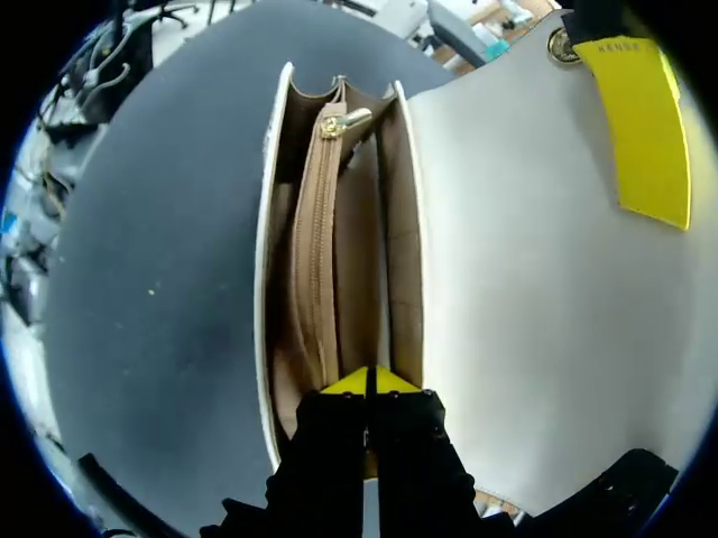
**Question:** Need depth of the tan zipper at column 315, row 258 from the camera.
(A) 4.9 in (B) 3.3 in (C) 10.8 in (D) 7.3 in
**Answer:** B

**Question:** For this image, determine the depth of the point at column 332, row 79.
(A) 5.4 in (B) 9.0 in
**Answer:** B

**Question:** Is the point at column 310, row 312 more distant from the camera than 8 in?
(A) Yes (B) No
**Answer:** B

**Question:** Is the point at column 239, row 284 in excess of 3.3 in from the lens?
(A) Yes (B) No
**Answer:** A

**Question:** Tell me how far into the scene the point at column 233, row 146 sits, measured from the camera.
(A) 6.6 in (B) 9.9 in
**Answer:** A

